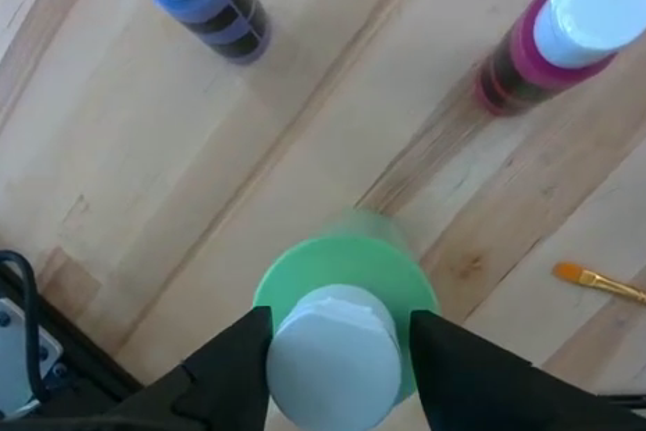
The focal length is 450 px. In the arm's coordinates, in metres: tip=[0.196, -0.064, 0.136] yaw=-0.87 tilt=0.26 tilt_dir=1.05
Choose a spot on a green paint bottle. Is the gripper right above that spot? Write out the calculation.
Green paint bottle: pixel (342, 317)
Going straight down, the gripper lands at: (342, 327)
Error right in the picture ≈ 0.001 m
Error up in the picture ≈ 0.009 m
Picture right, in the arm's axes = (cos(yaw), sin(yaw)) = (cos(-0.87), sin(-0.87)) = (0.645, -0.764)
Picture up, in the arm's axes = (-sin(yaw), cos(yaw)) = (0.764, 0.645)
Move = error right · picture right + error up · picture up = 0.001 · (0.645, -0.764) + 0.009 · (0.764, 0.645) = (0.008, 0.005) m
Target = tip + move = (0.196, -0.064) + (0.008, 0.005) = (0.204, -0.059) m
Length of the move = √(0.008² + 0.005²) = 0.009 m
Lined up (within 0.02 m)? 0.009 < 0.02, so yes
